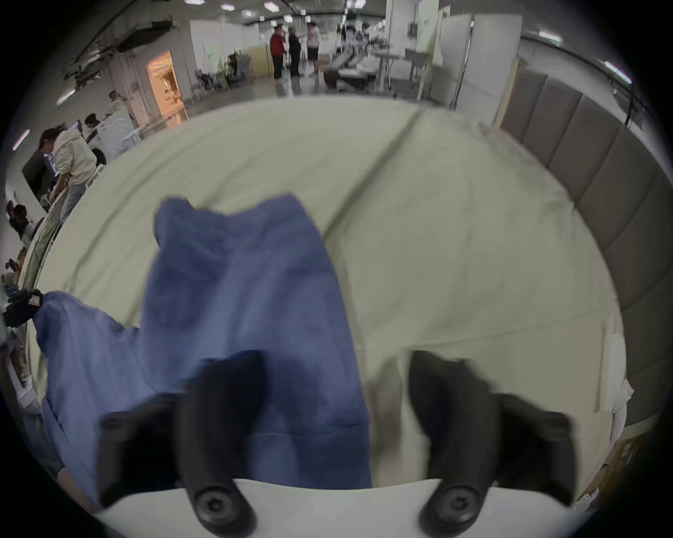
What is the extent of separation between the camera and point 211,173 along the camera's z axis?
0.806ft

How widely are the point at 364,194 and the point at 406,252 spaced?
0.281ft

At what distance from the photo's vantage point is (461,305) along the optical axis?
0.478 feet

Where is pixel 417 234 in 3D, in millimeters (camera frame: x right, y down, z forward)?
(79, -35, 184)

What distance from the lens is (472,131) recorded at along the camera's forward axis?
0.417 m

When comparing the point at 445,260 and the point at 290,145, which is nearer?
the point at 445,260

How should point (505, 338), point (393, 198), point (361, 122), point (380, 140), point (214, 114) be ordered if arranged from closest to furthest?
point (505, 338)
point (393, 198)
point (380, 140)
point (361, 122)
point (214, 114)

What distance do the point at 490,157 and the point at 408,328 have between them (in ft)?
1.507

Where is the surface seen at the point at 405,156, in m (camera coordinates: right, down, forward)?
(0.109, -0.179, 0.271)

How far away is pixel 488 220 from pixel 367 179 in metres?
0.166

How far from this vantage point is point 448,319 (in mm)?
140

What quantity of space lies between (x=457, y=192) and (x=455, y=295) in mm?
162

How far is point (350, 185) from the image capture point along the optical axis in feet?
0.725

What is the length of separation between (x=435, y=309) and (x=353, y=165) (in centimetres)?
20.9

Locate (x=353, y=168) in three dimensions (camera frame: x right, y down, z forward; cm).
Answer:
(2.2, -13.4, 24.2)

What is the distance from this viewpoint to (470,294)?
151 millimetres

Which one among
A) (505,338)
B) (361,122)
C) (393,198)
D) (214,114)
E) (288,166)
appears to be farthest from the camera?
(214,114)

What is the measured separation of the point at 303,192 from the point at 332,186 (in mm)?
34

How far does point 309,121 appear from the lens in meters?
0.354

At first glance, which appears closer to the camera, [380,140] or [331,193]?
[331,193]

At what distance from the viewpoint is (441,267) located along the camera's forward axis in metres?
0.165

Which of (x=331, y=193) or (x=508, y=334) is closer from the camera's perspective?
(x=508, y=334)

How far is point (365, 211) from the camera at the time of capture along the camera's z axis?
0.648 feet
